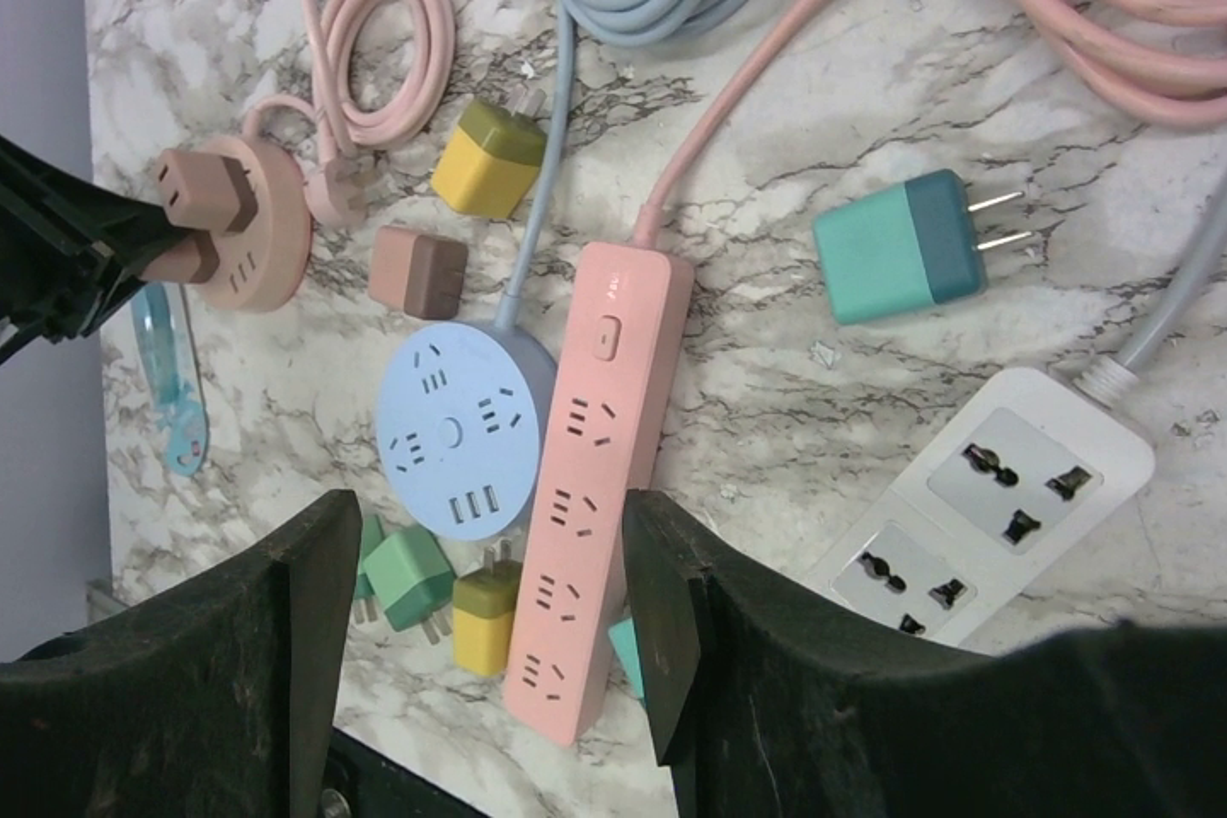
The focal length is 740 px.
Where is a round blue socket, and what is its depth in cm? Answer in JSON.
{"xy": [469, 382], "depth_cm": 35.3}
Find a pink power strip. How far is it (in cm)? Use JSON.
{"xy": [634, 282], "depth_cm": 29.7}
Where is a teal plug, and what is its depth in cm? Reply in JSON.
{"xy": [900, 247], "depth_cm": 23.8}
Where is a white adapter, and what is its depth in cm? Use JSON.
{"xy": [1030, 467], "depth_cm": 22.0}
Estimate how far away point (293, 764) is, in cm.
10.3
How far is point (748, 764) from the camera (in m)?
0.074
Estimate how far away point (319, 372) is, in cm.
46.5
